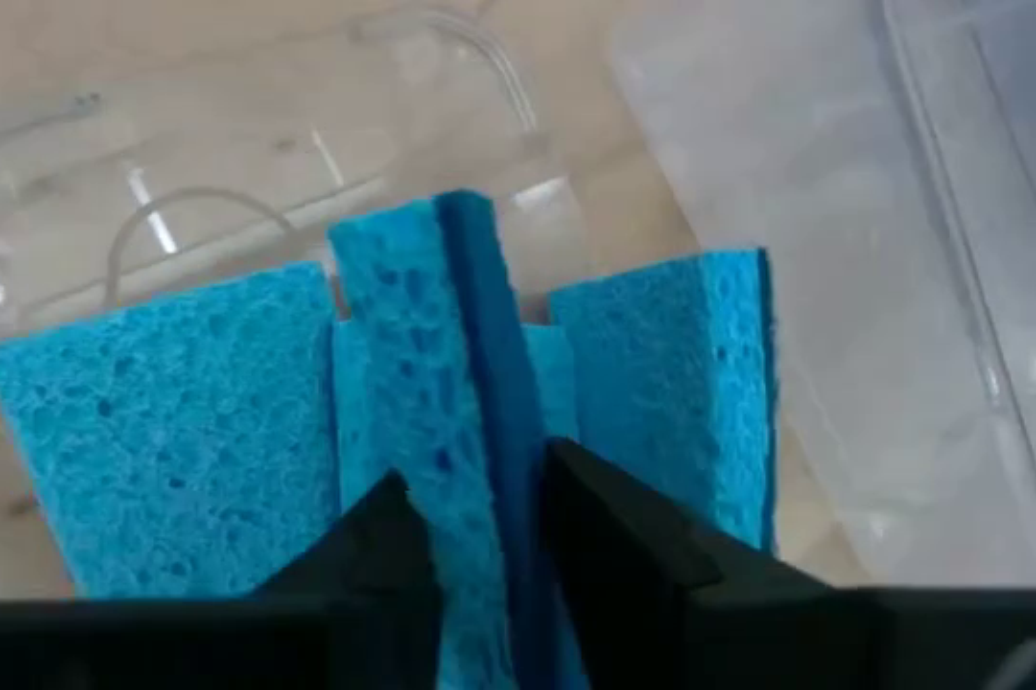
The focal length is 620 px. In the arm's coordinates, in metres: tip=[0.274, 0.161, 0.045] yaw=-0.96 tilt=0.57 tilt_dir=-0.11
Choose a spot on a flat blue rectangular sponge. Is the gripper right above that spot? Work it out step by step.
Flat blue rectangular sponge: pixel (457, 414)
Where the gripper would land: (395, 441)
Offset right in the picture ≈ -0.017 m (measured parallel to the ground, though from here the point appears right of the landing spot)
Offset up in the picture ≈ 0.008 m
Picture right, in the arm's axes = (cos(yaw), sin(yaw)) = (cos(-0.96), sin(-0.96)) = (0.574, -0.819)
Picture up, in the arm's axes = (-sin(yaw), cos(yaw)) = (0.819, 0.574)
Move = offset right × picture right + offset up × picture up = -0.017 × (0.574, -0.819) + 0.008 × (0.819, 0.574) = (-0.003, 0.019) m
Target = tip + move = (0.274, 0.161) + (-0.003, 0.019) = (0.271, 0.180) m
Length of the move = √((-0.003)² + 0.019²) = 0.019 m
Lined up (within 0.02 m)? 0.019 < 0.02, so yes
